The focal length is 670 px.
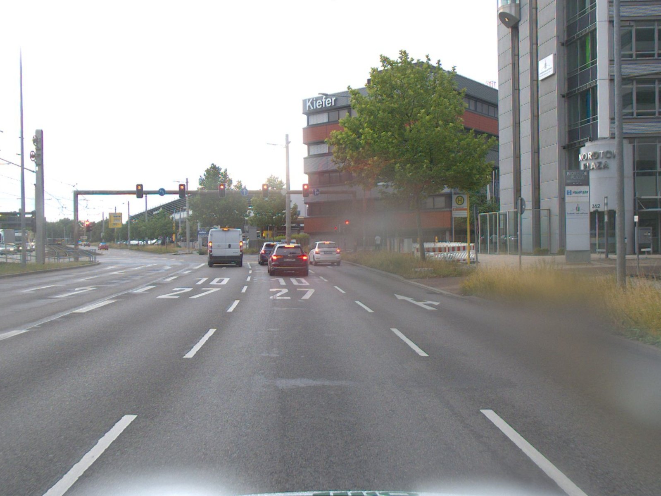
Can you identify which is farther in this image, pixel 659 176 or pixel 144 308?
pixel 659 176

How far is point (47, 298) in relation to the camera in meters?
17.6

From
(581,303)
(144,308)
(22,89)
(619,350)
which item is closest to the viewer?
(619,350)

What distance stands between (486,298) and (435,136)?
12.4m

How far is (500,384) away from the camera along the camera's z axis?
291 inches

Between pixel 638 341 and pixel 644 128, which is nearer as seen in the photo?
pixel 638 341

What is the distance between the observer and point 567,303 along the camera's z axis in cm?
1406

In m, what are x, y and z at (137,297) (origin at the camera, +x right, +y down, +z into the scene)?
(-5.35, 1.31, 18.46)

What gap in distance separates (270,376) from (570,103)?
4420cm

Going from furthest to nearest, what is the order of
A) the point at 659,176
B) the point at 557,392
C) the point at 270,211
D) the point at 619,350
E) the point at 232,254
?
1. the point at 270,211
2. the point at 659,176
3. the point at 232,254
4. the point at 619,350
5. the point at 557,392

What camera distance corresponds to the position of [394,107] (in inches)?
1201

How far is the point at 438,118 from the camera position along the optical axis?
98.1 feet

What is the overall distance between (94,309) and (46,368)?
285 inches

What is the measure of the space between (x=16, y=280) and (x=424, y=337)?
67.7 ft

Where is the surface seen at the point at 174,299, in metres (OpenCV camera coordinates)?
(-4.20, 1.33, 17.98)

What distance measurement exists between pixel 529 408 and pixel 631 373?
246cm

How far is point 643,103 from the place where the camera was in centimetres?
4704

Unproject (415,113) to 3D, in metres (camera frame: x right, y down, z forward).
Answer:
(4.22, -6.40, 33.18)

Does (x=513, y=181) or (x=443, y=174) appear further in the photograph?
(x=513, y=181)

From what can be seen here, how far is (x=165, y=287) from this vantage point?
2252 cm

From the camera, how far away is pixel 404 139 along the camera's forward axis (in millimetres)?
30998

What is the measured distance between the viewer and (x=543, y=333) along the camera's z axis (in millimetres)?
11751

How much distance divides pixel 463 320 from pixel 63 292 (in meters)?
12.7
